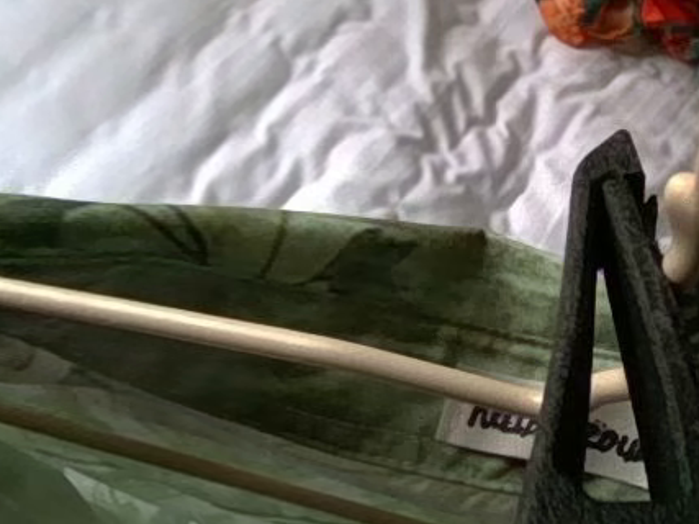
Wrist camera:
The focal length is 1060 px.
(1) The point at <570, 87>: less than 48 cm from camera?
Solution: no
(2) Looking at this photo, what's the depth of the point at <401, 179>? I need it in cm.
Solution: 76.8
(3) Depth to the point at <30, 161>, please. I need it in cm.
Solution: 75.7
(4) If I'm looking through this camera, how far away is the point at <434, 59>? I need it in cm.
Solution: 81.8
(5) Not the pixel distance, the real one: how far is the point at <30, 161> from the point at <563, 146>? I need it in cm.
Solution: 36.9
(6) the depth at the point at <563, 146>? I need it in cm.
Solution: 79.9
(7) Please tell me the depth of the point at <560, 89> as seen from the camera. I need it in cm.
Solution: 81.9
